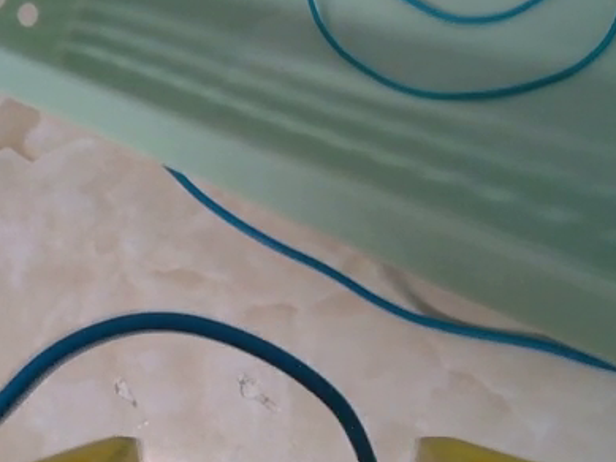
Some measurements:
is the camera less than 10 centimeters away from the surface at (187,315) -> No
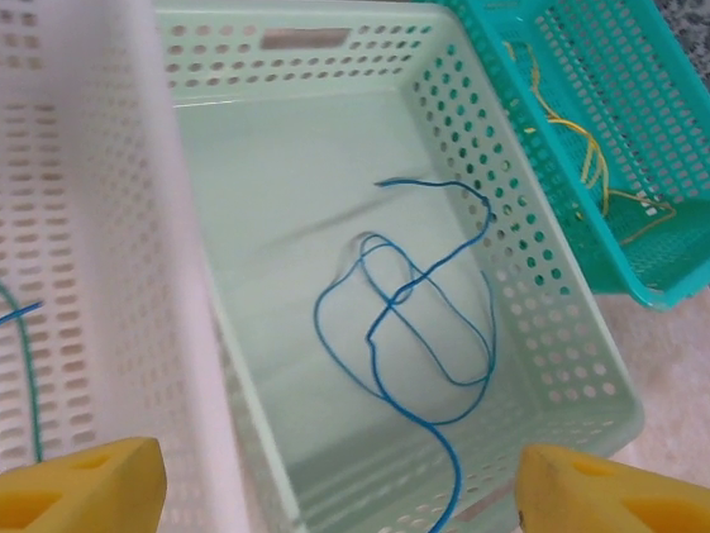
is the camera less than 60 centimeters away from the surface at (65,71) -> Yes
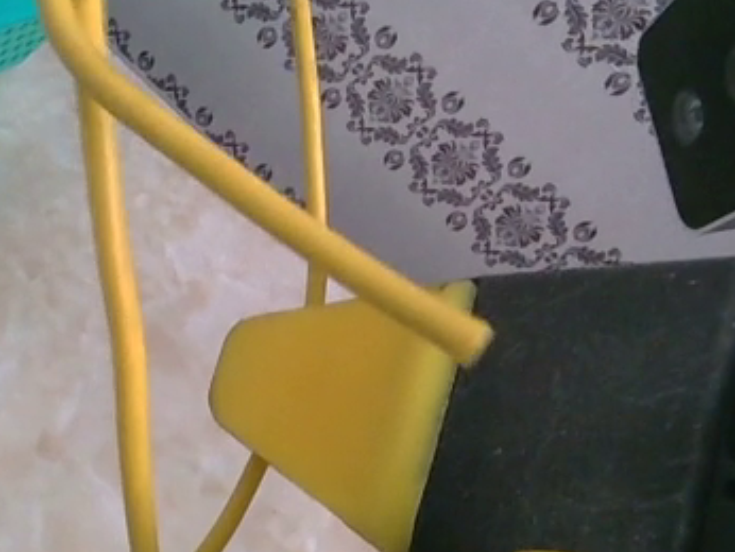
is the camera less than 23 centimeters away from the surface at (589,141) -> No
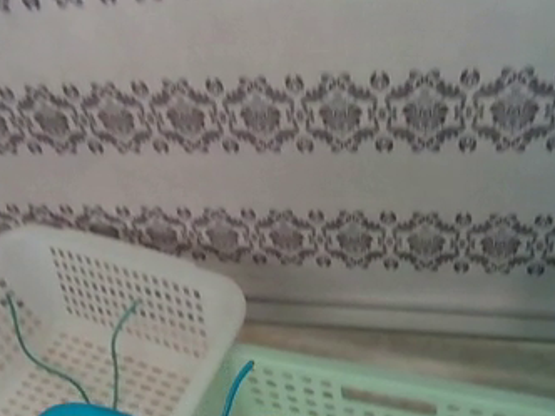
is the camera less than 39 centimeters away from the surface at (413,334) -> No
